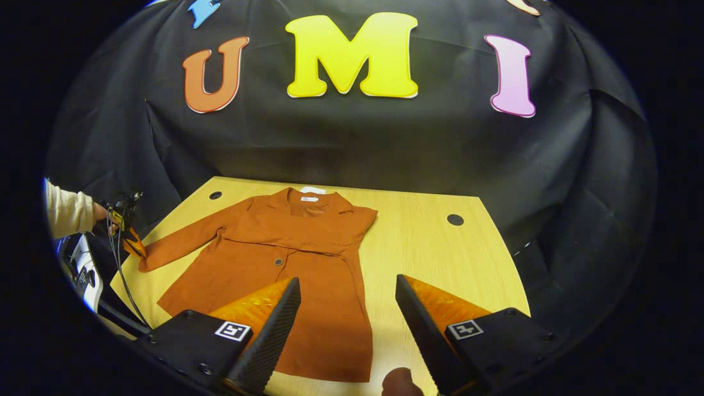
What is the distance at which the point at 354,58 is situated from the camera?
1.403 ft

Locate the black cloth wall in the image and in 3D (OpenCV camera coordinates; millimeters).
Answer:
(348, 135), at (-9, -208, 576)

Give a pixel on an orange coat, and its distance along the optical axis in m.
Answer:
(298, 255), 0.461 m

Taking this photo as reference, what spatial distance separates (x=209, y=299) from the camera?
1.024ft

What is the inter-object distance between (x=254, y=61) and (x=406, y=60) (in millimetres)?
453

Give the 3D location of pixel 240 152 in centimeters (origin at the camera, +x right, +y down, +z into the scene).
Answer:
(-41.3, -18.8, 66.4)

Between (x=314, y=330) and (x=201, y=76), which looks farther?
(x=201, y=76)

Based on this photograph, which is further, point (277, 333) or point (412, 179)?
point (412, 179)

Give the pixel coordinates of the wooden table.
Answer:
[425,244]

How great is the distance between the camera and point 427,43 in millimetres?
365

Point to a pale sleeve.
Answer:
[70, 210]

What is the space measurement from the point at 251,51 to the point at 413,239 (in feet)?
2.638

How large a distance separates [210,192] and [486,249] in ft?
3.249

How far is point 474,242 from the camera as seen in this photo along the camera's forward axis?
0.494 metres

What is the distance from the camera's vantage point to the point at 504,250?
17.61 inches

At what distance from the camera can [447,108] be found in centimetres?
47.2

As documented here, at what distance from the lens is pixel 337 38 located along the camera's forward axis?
39.3 centimetres

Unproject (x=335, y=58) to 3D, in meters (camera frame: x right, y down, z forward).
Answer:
(-0.042, -0.426, 0.433)

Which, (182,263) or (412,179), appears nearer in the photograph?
(182,263)

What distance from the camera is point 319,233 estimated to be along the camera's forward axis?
1.712 feet

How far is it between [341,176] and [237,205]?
0.377 m
